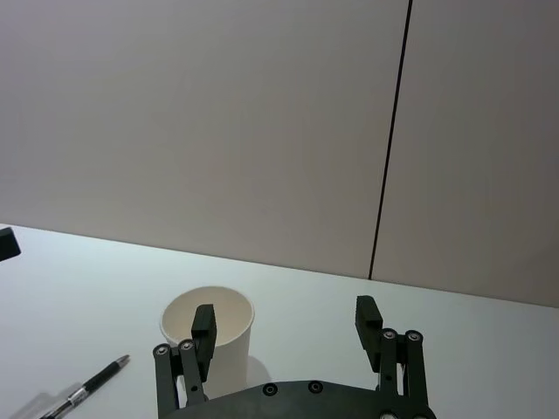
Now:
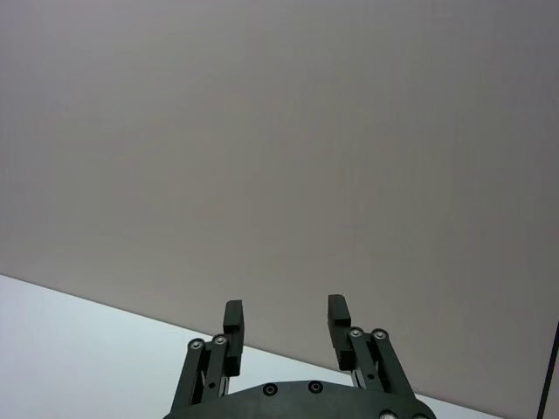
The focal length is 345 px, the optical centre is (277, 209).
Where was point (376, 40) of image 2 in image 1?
[265, 35]
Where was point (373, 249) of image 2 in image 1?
[272, 178]
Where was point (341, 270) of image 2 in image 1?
[252, 194]
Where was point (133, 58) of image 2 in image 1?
[77, 32]
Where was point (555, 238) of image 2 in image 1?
[373, 167]
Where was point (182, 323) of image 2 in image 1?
[140, 242]
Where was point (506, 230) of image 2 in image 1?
[348, 162]
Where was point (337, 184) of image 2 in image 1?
[245, 135]
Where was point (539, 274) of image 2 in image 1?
[366, 189]
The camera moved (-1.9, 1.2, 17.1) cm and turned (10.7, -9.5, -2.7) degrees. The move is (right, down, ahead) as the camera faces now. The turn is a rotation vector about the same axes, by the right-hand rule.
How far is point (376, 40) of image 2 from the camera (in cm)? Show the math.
In image 1: (265, 35)
Lens distortion: small
Without the rotation = (265, 35) rotated by (-10.7, 9.5, 2.7) degrees = (328, 109)
Shift in y = 109 − 40 = 69 px
Pixels from centre = 109 − 209 = -100 px
Depth = (focal length × move down − pixels from centre × move ahead) ÷ shift = (345 × 1.2 − (-100) × 17.1) ÷ 69 = (414 − (-1710)) ÷ 69 = 2124 ÷ 69 = 30.8 cm
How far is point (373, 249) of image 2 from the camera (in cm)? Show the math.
In image 1: (272, 178)
Lens distortion: small
Without the rotation = (272, 178) rotated by (-10.7, 9.5, 2.7) degrees = (330, 244)
Shift in x = 330 − 373 = -43 px
Pixels from centre = 330 − 277 = 53 px
Depth = (focal length × move right − pixels from centre × move ahead) ÷ shift = (345 × (-1.9) − 53 × 17.1) ÷ (-43) = (-655.5 − 906.3) ÷ (-43) = -1561.8 ÷ (-43) = 36.3 cm
